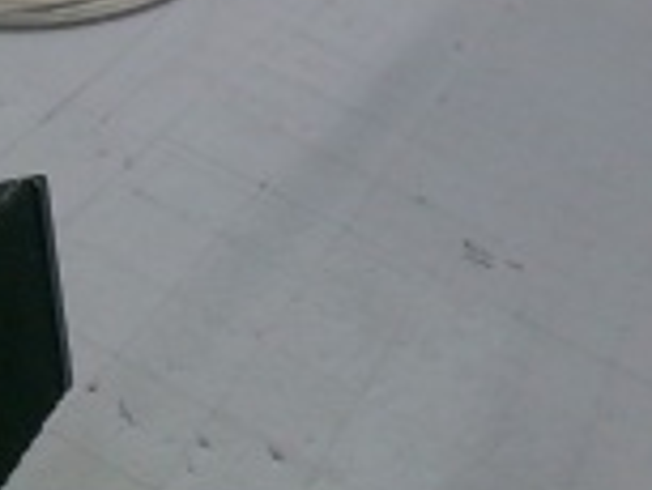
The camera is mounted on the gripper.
viewer distance to the point at (432, 423)	20.1cm.
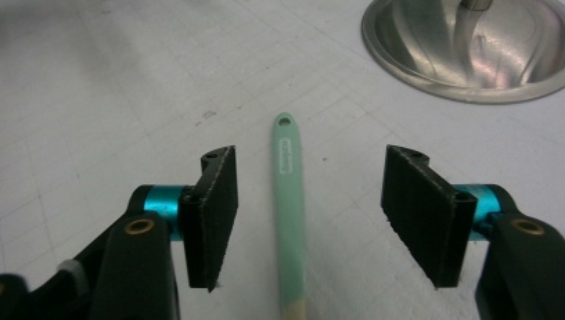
viewer distance to the point at (180, 265)	13.7cm.
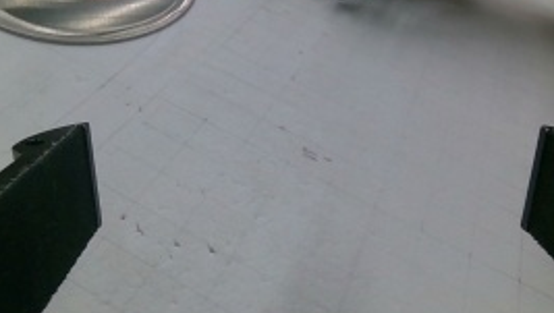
viewer distance to the point at (364, 307)	19.0cm.
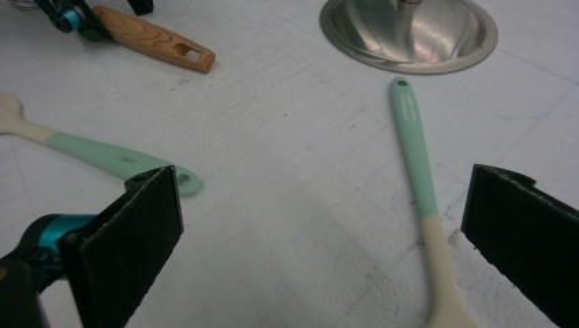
viewer distance to the point at (22, 170)	17.4cm.
